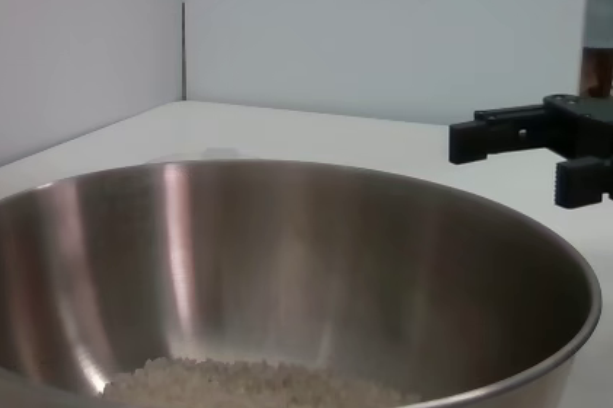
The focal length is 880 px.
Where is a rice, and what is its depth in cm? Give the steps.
Location: (254, 388)
Edge pixels: (108, 385), (418, 397)
Size in pixels = √((418 - 108)² + (397 - 385)²) = 310 px
Real size ≈ 12.9 cm
Distance from the camera = focal length · real size / size in pixels = 880 · 12.9 / 310 = 36.6 cm
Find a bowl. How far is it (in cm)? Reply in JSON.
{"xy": [210, 257], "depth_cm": 41.1}
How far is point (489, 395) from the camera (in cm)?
22.1
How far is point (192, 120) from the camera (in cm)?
88.3
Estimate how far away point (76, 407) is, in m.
0.219
